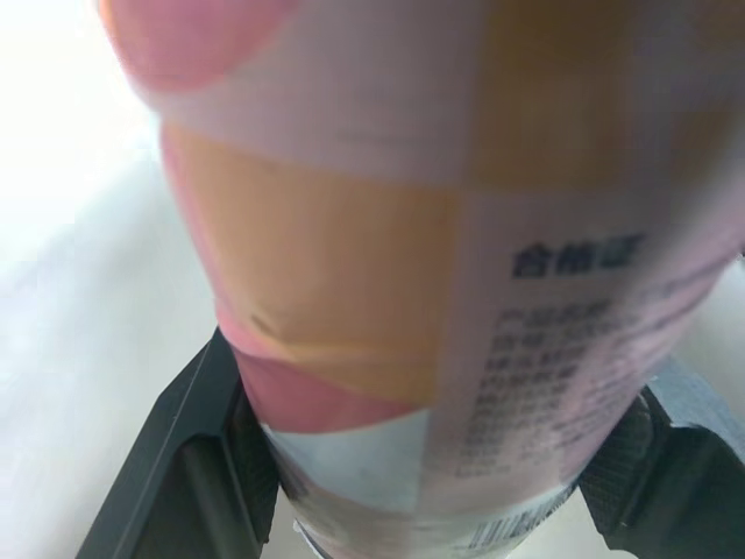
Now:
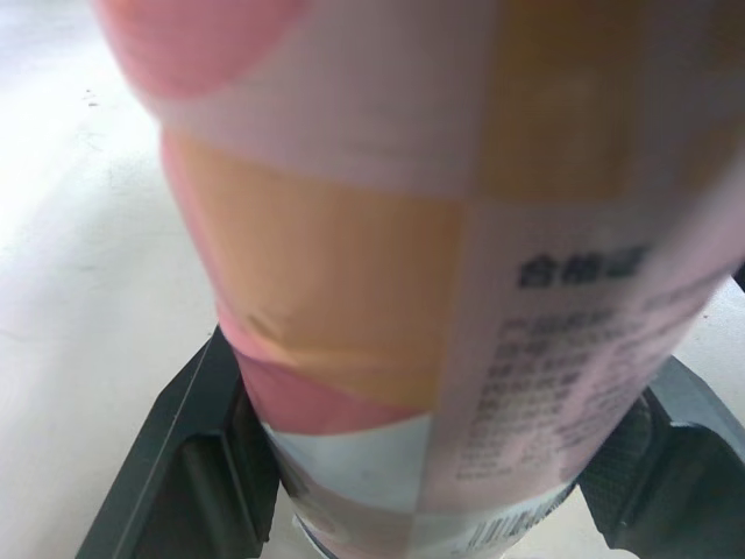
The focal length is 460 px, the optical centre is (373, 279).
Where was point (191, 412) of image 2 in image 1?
on the gripper
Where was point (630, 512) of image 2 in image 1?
on the gripper
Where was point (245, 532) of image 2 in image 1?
on the gripper
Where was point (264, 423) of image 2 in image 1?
on the gripper
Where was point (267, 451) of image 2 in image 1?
on the gripper
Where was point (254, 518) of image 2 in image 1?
on the gripper
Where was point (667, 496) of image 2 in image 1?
on the gripper
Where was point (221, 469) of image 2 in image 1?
on the gripper
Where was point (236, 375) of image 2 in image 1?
on the gripper
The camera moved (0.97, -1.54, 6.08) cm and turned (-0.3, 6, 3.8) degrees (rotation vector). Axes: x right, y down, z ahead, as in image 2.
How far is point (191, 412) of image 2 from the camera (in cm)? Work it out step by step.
Same point in image 1: it moves with the camera, so can't triangulate
Depth by eye ≈ 6.0 cm
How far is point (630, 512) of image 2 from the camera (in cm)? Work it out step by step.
Same point in image 1: it moves with the camera, so can't triangulate
Depth by eye ≈ 6.4 cm
